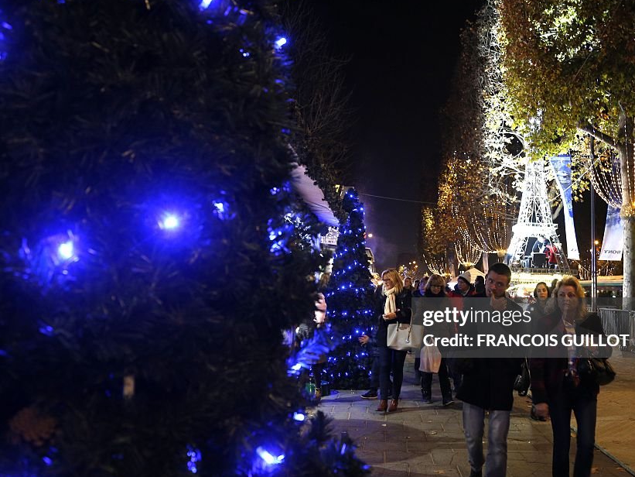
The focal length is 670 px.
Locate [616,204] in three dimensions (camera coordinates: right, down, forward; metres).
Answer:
(8.84, -0.99, 19.62)

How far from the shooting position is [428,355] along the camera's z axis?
31.0 ft

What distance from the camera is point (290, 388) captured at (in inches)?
107

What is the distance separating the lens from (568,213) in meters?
35.8

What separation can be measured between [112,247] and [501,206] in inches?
1607

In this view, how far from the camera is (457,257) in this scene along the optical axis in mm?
57419

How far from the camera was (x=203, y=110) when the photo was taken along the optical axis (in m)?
2.53

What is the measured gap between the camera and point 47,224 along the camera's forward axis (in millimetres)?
2393

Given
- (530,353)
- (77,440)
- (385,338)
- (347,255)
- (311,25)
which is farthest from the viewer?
(311,25)

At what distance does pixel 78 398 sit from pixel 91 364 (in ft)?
0.49

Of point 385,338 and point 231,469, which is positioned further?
point 385,338

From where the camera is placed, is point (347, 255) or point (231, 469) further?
point (347, 255)

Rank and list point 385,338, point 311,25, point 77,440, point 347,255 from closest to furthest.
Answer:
point 77,440
point 385,338
point 347,255
point 311,25

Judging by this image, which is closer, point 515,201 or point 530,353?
point 530,353

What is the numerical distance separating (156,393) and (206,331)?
36 cm

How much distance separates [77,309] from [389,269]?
7870 millimetres

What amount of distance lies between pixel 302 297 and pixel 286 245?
0.81 feet

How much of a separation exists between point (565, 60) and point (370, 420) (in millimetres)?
11130

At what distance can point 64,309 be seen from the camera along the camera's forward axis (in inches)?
90.8

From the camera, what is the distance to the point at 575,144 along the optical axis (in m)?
22.0

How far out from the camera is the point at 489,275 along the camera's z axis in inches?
225

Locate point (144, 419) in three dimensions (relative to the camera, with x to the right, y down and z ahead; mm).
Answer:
(-617, 643, 2415)

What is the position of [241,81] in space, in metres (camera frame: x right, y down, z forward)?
(-0.30, -0.61, 2.64)
